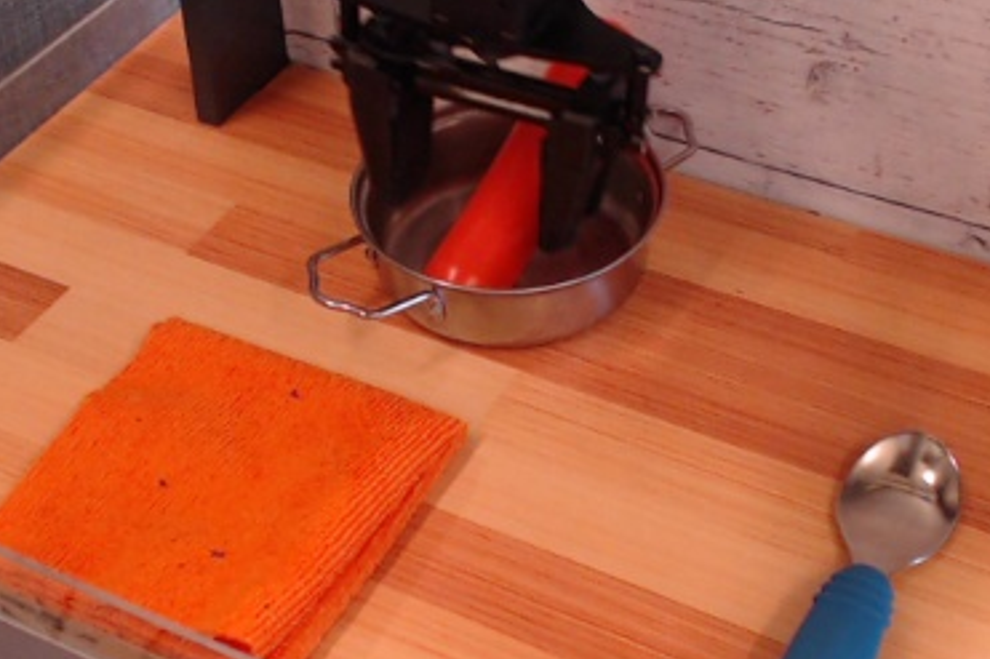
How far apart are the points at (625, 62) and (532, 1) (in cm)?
3.1
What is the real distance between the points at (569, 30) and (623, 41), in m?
0.016
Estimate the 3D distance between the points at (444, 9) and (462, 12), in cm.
0.6
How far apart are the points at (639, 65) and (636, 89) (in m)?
0.010
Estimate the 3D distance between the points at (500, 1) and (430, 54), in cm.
4.2
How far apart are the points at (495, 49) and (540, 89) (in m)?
0.021
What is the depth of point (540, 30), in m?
0.459
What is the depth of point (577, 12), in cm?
46.7
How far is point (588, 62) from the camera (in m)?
0.450
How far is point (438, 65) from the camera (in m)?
0.477
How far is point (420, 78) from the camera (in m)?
0.481
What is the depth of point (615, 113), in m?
0.462
